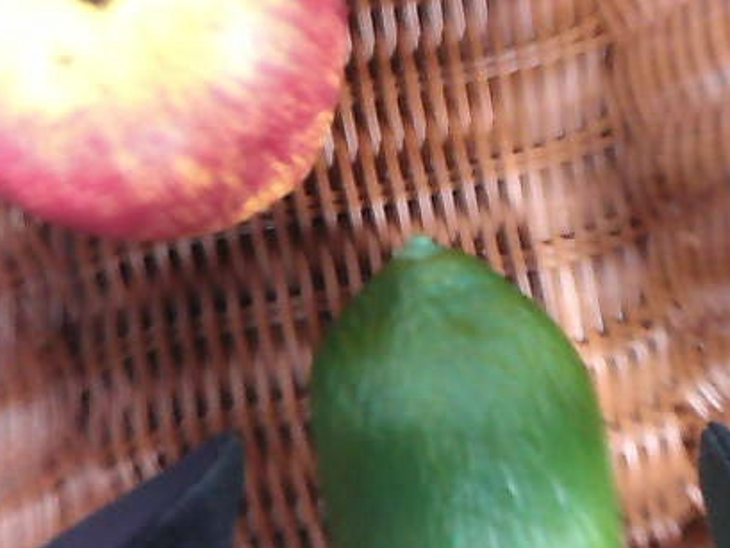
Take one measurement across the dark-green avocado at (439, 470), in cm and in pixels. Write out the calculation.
Real size ≈ 5.2 cm
Edges: (324, 491), (605, 440)
Size in pixels = √((605 - 324)² + (491 - 440)²) = 286 px
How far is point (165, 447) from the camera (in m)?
0.182
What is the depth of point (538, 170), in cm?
19.4
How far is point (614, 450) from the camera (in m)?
0.192
